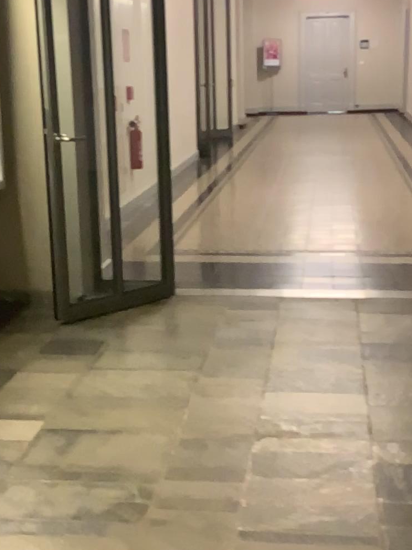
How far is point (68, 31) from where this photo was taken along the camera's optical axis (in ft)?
14.9

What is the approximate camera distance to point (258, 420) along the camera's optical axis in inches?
143

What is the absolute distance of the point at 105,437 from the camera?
3.54 metres

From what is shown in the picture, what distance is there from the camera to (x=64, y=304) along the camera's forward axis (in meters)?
5.00

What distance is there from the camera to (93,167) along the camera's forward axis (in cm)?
496

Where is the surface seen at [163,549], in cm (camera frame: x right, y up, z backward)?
(-13, -85, -277)

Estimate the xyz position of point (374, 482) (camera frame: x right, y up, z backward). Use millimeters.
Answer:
(595, -729, -3112)

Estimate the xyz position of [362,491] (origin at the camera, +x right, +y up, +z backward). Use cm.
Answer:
(54, -74, -306)

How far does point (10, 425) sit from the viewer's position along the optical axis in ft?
12.1

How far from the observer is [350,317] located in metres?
4.92

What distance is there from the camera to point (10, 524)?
2.93m

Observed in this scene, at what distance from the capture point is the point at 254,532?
283cm
